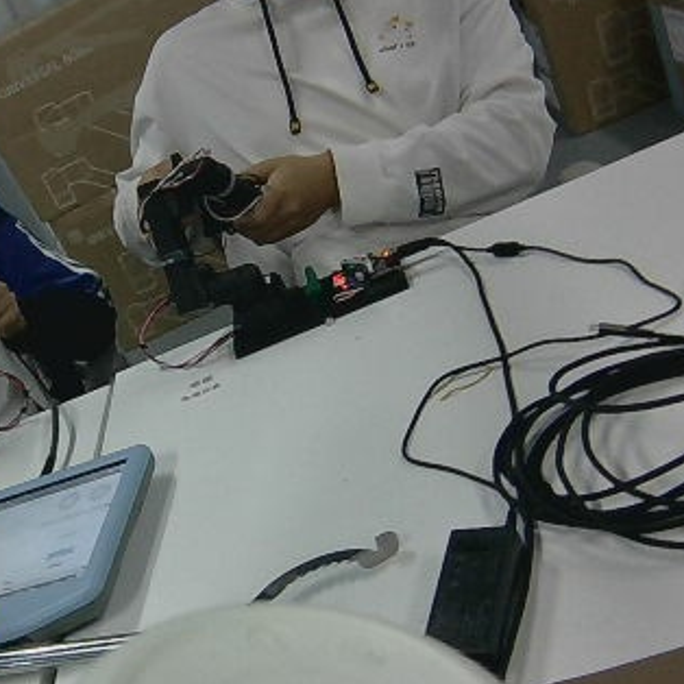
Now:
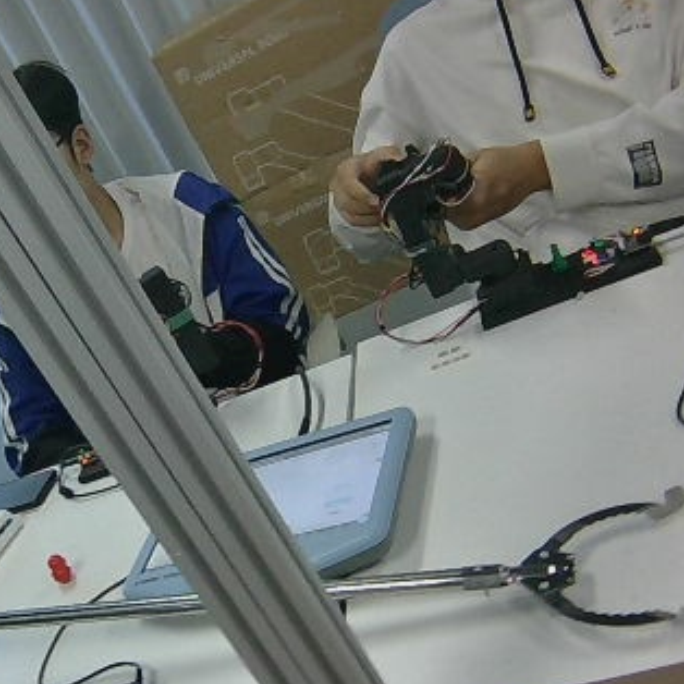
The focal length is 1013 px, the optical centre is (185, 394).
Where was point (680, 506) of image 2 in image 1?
[393, 552]
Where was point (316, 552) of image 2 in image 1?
[27, 613]
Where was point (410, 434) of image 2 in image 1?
[145, 475]
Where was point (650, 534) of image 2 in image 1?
[360, 585]
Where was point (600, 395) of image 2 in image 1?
[333, 428]
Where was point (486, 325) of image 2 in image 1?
[239, 353]
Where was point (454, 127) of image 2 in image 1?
[220, 139]
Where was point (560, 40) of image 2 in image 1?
[327, 54]
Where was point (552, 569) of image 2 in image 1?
hidden
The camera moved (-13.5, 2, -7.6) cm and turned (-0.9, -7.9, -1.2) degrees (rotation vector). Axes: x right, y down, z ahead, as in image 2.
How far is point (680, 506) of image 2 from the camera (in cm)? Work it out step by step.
Match in image 1: (393, 552)
Lens distortion: small
With the camera's turn undone = (393, 552) rotated by (0.9, 7.9, 1.2) degrees = (540, 548)
Disparity in x = 540 - 680 = -140 px
Pixels from centre = 540 - 185 = 355 px
Depth = (focal length * move right - pixels from centre * move ahead) / disparity = (1013 * (-13.5) - 355 * (-7.6)) / (-140) = (-13675.5 - (-2698)) / (-140) = -10977.5 / (-140) = 78.4 cm
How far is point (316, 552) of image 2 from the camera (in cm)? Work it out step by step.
Match in image 1: (27, 613)
Lens distortion: small
With the camera's turn undone = (27, 613) rotated by (0.9, 7.9, 1.2) degrees = (164, 592)
Disparity in x = 164 - 316 = -152 px
Pixels from centre = 164 - 185 = -21 px
Depth = (focal length * move right - pixels from centre * move ahead) / disparity = (1013 * (-13.5) - (-21) * (-7.6)) / (-152) = (-13675.5 - 159.6) / (-152) = -13835.1 / (-152) = 91.0 cm
